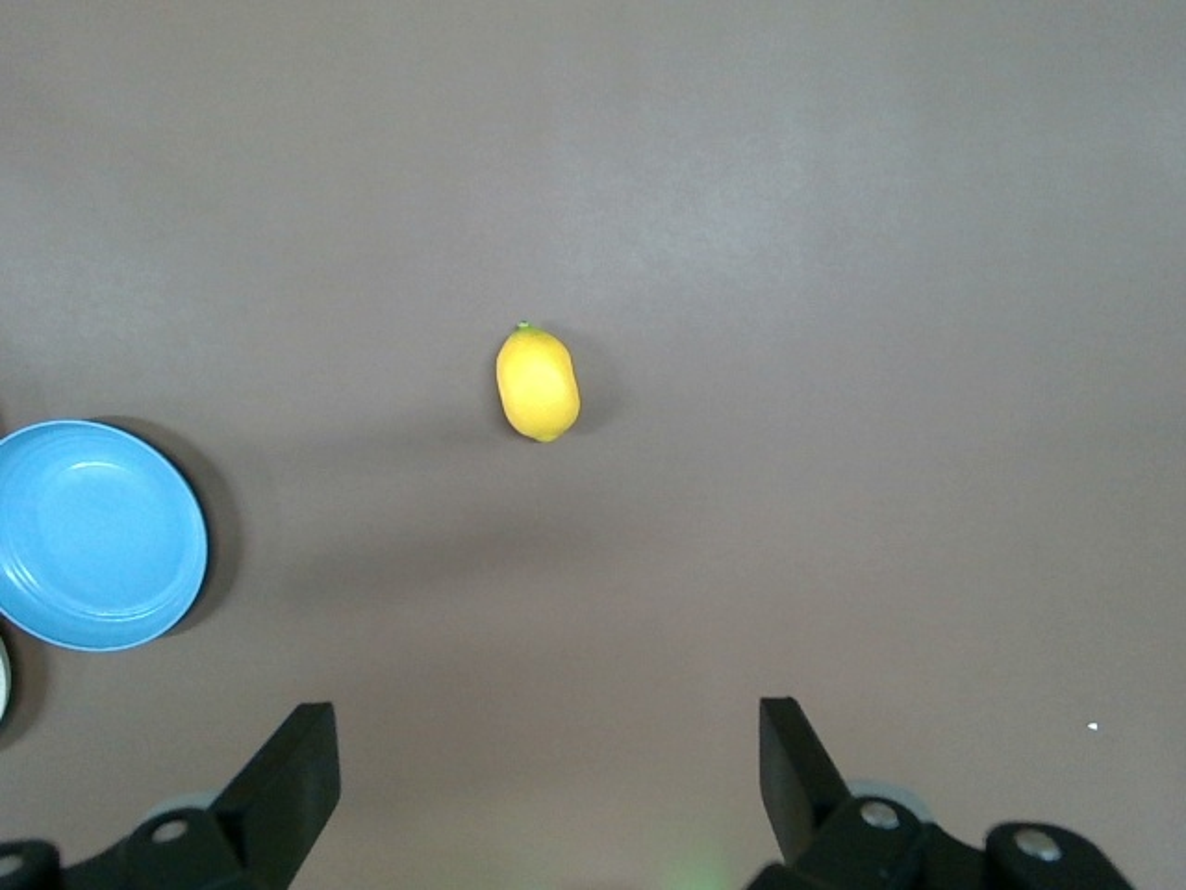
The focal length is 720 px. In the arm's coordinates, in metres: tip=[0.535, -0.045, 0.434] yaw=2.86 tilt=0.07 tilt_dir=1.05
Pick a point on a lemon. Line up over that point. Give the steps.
Lemon: pixel (536, 381)
Going straight down, the gripper lands at: (586, 425)
Gap right in the picture: about -0.036 m
Gap up in the picture: about 0.042 m
Picture right, in the arm's axes = (cos(yaw), sin(yaw)) = (cos(2.86), sin(2.86)) = (-0.961, 0.278)
Picture up, in the arm's axes = (-sin(yaw), cos(yaw)) = (-0.278, -0.961)
Move = gap right * picture right + gap up * picture up = -0.036 * (-0.961, 0.278) + 0.042 * (-0.278, -0.961) = (0.023, -0.050) m
New position = tip + move = (0.535, -0.045) + (0.023, -0.050) = (0.558, -0.095) m
Length of the move = sqrt(0.023^2 + (-0.050)^2) = 0.055 m
Lined up before the move (within 0.02 m)? 0.055 >= 0.02, so no
